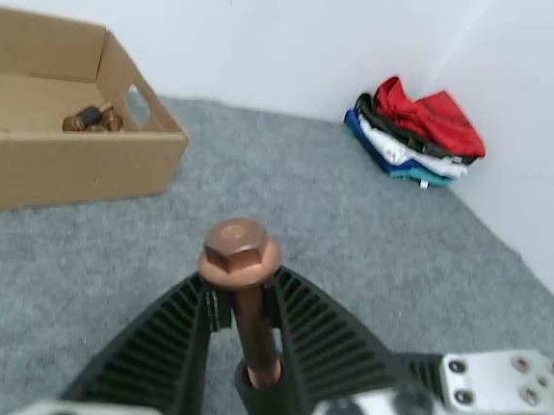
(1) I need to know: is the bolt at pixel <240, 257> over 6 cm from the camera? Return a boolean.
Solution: true
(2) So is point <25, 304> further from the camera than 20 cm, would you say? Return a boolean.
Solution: true
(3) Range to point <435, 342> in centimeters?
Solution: approx. 43.0 cm
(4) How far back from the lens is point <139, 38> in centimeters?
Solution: approx. 48.7 cm
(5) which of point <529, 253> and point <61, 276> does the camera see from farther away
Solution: point <529, 253>
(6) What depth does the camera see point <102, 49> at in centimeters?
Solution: approx. 46.5 cm
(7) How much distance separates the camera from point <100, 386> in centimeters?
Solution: approx. 7.8 cm
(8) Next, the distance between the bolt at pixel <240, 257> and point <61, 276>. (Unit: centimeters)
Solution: approx. 23.7 cm
